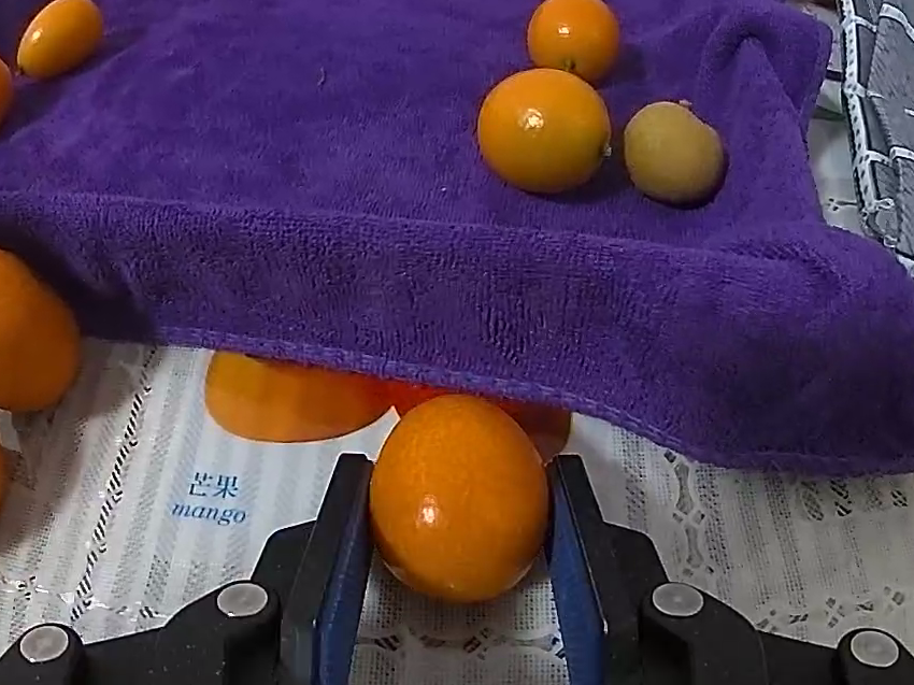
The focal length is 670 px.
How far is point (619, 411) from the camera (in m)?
0.132
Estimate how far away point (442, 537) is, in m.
0.098
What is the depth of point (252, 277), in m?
0.133
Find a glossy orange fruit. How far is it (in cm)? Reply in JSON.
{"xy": [457, 495], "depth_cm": 10.0}
